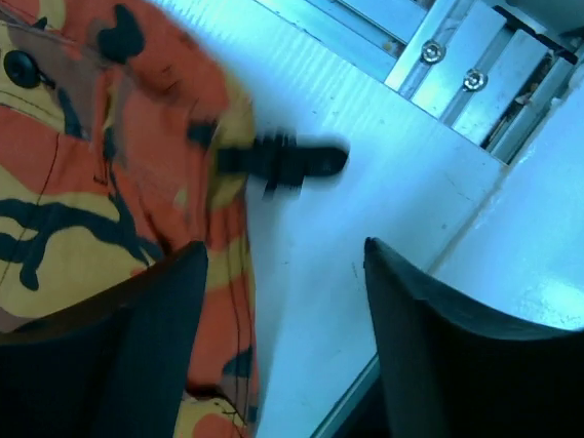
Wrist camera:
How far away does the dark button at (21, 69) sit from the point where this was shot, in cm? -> 20.4cm.
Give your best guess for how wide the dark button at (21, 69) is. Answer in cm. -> Around 2.1cm, I'd say.
